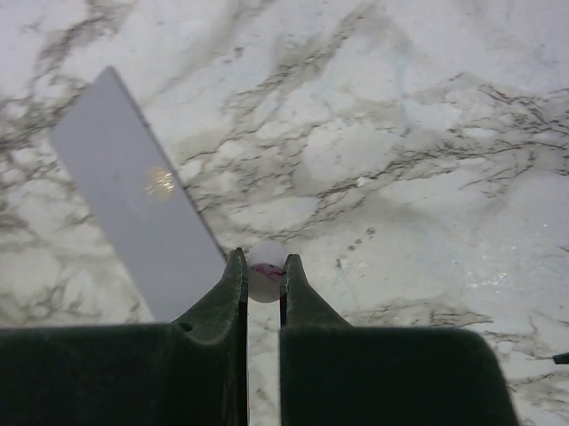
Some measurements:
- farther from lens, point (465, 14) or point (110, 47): point (110, 47)
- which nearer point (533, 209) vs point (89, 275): point (533, 209)
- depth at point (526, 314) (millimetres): 230
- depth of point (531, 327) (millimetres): 231
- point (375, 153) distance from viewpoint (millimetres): 243
